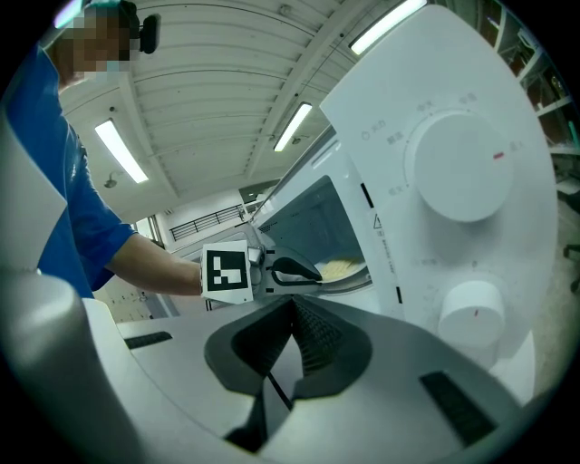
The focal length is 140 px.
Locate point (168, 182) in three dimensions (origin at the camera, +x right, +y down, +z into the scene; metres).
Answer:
(-2.348, -0.892, 2.037)

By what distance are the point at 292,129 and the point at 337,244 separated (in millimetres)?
2479

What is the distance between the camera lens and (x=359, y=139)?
0.214 feet

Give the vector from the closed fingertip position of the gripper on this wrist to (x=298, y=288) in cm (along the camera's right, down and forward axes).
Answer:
(2.0, 4.6, 11.2)

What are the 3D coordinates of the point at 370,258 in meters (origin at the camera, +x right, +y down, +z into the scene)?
(0.079, 0.030, 0.125)

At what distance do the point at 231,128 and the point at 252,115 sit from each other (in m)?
0.42

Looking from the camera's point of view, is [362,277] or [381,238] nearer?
[381,238]

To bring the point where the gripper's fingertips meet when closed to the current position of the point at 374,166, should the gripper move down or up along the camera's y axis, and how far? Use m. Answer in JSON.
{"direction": "up", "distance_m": 0.088}

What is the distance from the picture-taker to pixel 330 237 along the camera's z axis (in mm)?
491

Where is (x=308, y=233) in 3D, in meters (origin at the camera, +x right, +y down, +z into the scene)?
(0.060, 0.014, 0.464)

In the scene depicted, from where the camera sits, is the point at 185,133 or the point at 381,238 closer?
the point at 381,238

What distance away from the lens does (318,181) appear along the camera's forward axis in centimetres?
14.5

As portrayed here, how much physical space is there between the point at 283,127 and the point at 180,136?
181.1 cm

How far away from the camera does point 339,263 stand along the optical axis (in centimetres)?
30.3

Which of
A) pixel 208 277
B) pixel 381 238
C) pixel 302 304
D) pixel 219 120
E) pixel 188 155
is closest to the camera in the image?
pixel 302 304

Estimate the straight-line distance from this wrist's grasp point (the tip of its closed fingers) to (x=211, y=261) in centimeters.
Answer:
10.1

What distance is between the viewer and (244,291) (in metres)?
0.16

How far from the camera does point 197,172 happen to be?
8.345ft

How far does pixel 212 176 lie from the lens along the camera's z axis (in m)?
2.99

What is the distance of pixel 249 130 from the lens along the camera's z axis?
2215 millimetres

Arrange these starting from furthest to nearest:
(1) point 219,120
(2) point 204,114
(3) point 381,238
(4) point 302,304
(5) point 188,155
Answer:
(5) point 188,155 → (1) point 219,120 → (2) point 204,114 → (3) point 381,238 → (4) point 302,304

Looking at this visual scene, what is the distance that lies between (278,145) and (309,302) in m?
2.99

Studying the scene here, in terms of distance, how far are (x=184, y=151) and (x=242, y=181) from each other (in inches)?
70.80

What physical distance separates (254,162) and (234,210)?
2.02m

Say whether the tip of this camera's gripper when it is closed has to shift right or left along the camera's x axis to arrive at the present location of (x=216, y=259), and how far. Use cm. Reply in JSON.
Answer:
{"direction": "left", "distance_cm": 8.5}

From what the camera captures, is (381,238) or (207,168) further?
(207,168)

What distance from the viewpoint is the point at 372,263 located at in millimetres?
124
